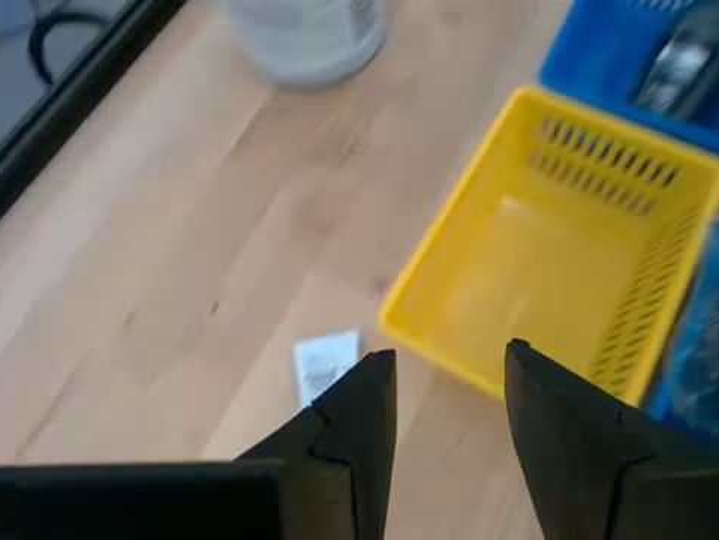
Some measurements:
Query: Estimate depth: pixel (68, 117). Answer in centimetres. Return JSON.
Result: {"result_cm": 35.4}
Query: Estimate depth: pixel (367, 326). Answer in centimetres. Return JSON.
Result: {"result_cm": 27.3}
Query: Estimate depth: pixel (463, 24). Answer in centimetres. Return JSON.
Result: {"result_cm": 34.6}
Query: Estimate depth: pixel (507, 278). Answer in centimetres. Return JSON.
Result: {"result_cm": 26.9}
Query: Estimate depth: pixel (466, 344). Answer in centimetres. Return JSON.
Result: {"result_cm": 25.9}
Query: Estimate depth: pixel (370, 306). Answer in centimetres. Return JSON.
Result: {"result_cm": 27.7}
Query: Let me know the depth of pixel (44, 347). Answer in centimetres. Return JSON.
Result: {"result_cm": 29.8}
